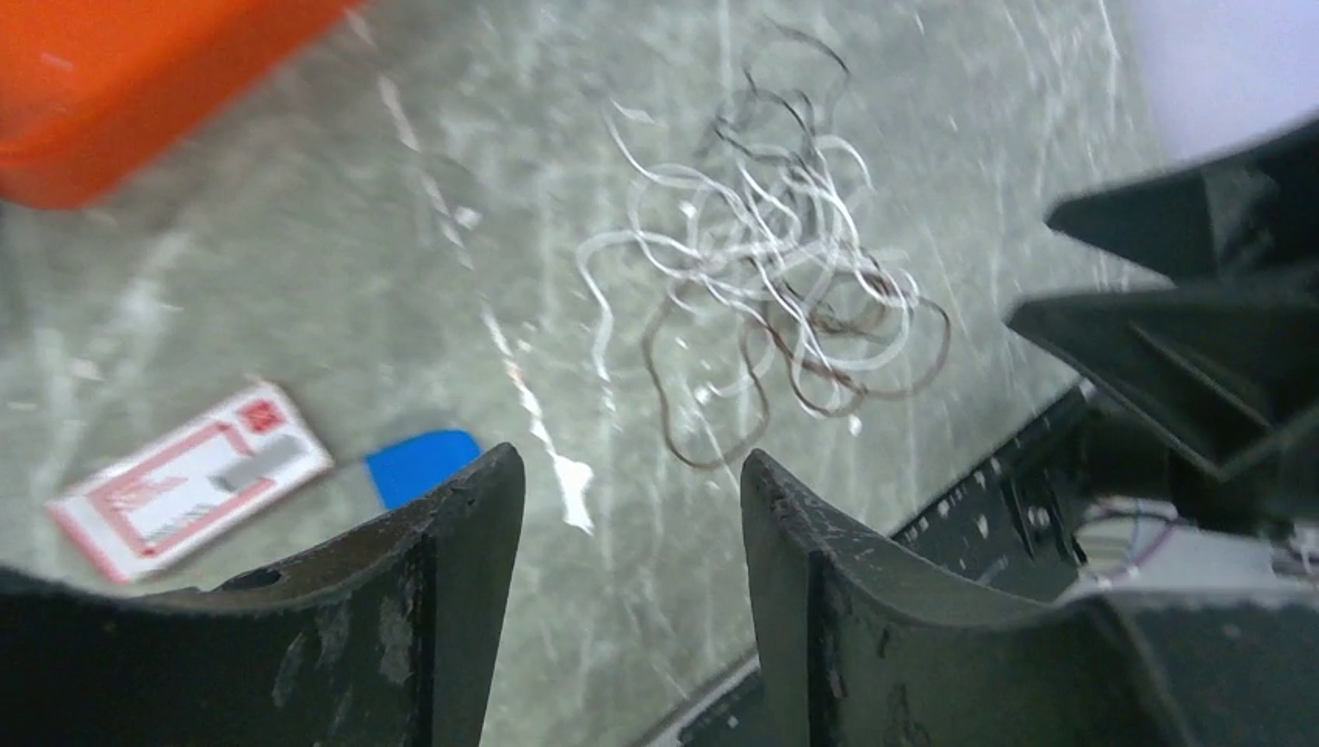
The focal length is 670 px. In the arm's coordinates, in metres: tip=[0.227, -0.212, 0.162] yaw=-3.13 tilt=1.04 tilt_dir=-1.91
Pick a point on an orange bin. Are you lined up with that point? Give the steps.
Orange bin: at (122, 69)
Going straight down, the gripper lands at: (460, 436)
Offset right in the picture ≈ -0.110 m
Offset up in the picture ≈ 0.104 m
Picture right, in the arm's axes = (cos(yaw), sin(yaw)) = (cos(-3.13), sin(-3.13)) = (-1.000, -0.012)
Picture up, in the arm's axes = (-sin(yaw), cos(yaw)) = (0.012, -1.000)
Move = offset right × picture right + offset up × picture up = -0.110 × (-1.000, -0.012) + 0.104 × (0.012, -1.000) = (0.111, -0.103) m
Target = tip + move = (0.227, -0.212) + (0.111, -0.103) = (0.338, -0.315) m
Distance to move = √(0.111² + (-0.103)²) = 0.151 m
Lined up (within 0.02 m)? 0.151 ≥ 0.02, so no
